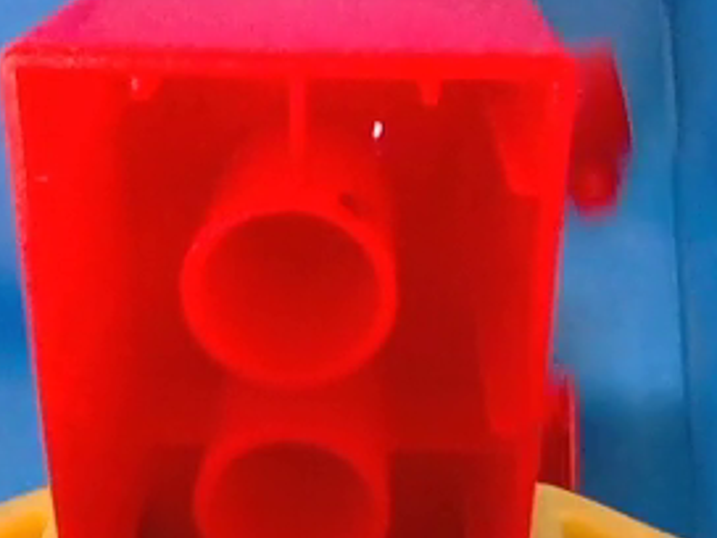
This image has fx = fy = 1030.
Question: Distance from the red brick at (x=299, y=402) to the spot at pixel (x=325, y=428)? I need it in cm. Just the number.
Answer: 0.2

Question: The spot at pixel (x=325, y=428) is how far from the camera? I need it in cm. Just the number.
Answer: 6.5

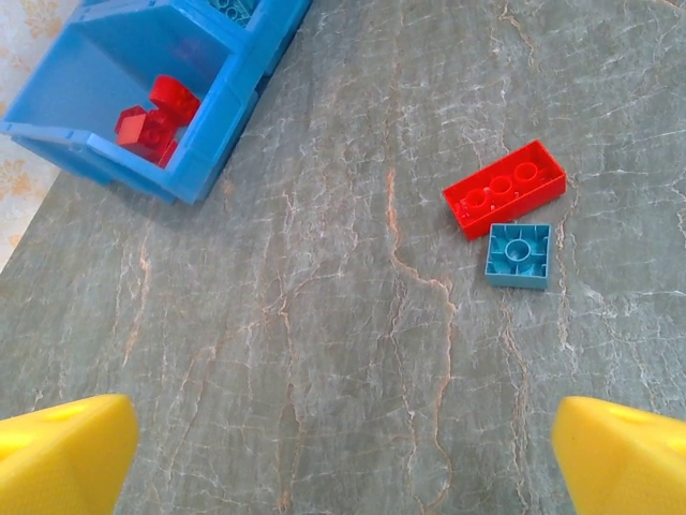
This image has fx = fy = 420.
Question: Distance from the loose light-blue square at (x=519, y=255) to the spot at pixel (x=614, y=246)? I need it in cm. Just the number.
Answer: 5.1

Question: The loose light-blue square at (x=519, y=255) is how far from the camera? I need it in cm. Just the number.
Answer: 24.1

